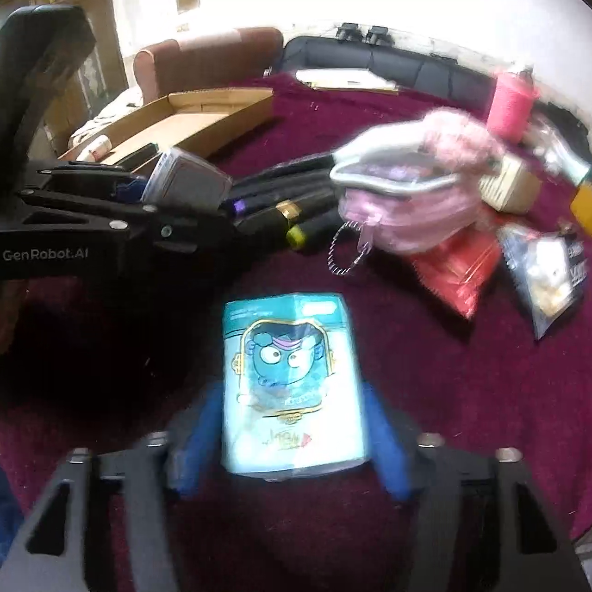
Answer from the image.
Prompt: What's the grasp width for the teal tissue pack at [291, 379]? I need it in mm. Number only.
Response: 54

